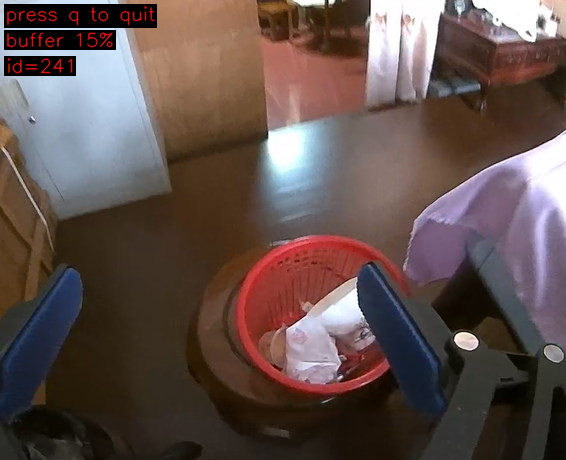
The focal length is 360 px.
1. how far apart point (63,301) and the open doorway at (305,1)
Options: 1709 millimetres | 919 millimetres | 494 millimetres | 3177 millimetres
3177 millimetres
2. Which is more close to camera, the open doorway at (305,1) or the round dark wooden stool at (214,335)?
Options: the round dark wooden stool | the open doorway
the round dark wooden stool
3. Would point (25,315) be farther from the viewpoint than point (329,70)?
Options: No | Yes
No
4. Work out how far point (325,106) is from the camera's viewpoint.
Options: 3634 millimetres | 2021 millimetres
2021 millimetres
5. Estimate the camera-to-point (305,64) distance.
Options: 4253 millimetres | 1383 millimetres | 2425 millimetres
2425 millimetres
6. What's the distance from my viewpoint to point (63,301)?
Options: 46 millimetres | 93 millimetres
93 millimetres
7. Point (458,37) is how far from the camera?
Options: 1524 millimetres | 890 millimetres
1524 millimetres
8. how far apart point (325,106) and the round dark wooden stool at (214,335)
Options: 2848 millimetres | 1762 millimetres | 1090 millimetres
1762 millimetres
